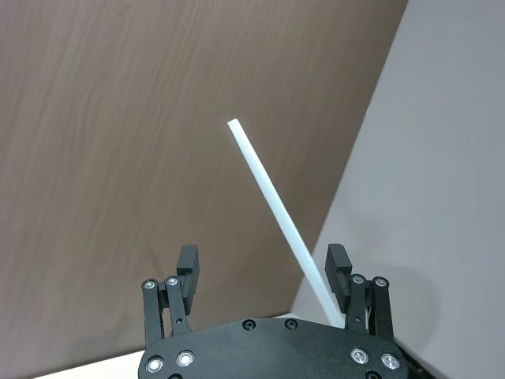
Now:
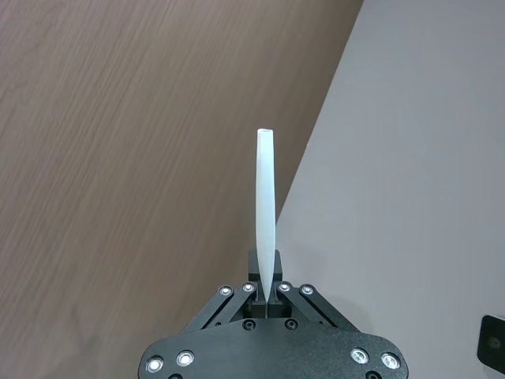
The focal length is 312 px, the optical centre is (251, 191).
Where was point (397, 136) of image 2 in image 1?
[467, 95]
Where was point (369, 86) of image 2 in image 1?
[435, 43]
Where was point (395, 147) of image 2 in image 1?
[465, 107]
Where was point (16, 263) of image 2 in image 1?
[110, 222]
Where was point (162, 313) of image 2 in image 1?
[228, 273]
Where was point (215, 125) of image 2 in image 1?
[267, 99]
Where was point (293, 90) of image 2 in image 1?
[347, 57]
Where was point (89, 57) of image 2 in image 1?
[153, 47]
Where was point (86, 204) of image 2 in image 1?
[159, 174]
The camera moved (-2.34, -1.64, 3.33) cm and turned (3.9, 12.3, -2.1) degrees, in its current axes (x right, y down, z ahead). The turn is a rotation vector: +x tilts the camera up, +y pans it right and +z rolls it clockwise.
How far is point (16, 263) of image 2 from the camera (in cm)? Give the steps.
Match in image 1: (110, 222)
Lens distortion: small
Corrected for the turn = (110, 222) rotated by (-3.9, -12.3, 2.1) degrees = (16, 242)
Shift in y = 242 - 263 = -21 px
Pixels from centre = 242 - 191 = 51 px
Depth = (focal length * move down - pixels from centre * move ahead) / shift = (312 * (-1.64) - 51 * 3.33) / (-21) = (-511.68 - 169.83) / (-21) = -681.51 / (-21) = 32.5 cm
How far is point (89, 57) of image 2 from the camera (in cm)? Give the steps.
Match in image 1: (153, 47)
Lens distortion: small
Corrected for the turn = (153, 47) rotated by (-3.9, -12.3, 2.1) degrees = (83, 55)
Shift in x = 83 - 89 = -6 px, too small to triangulate
Estimated depth ≈ 31.7 cm
